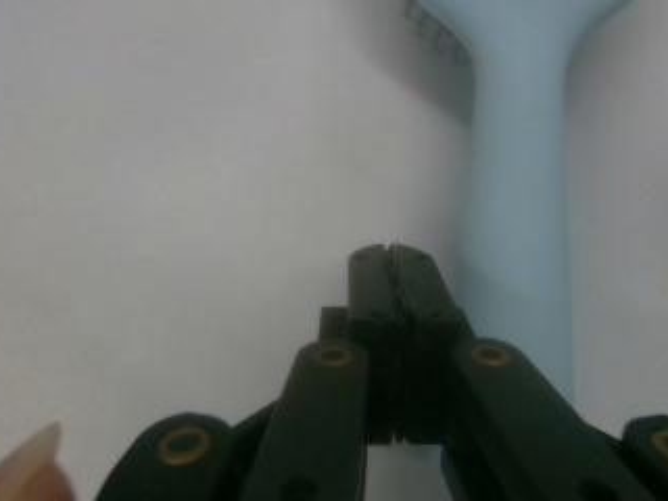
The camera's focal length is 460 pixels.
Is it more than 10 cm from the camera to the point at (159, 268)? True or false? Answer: true
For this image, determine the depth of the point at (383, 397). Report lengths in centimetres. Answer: around 7.7 cm
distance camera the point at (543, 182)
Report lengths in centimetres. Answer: around 9.9 cm
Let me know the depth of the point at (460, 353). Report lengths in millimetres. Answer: around 70 mm
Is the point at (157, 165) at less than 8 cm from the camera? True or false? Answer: false
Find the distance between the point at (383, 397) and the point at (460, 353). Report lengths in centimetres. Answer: around 1.6 cm
